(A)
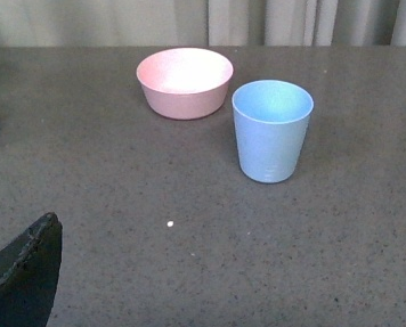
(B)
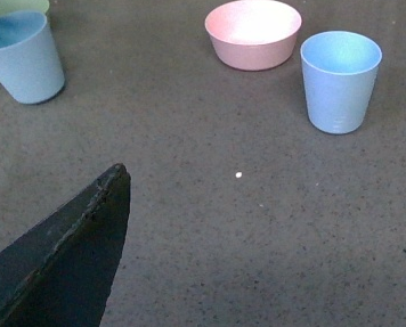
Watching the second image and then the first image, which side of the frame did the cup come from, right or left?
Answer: Right.
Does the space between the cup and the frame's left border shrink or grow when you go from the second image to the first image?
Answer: Shrink.
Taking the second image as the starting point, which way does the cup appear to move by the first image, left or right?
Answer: Left.
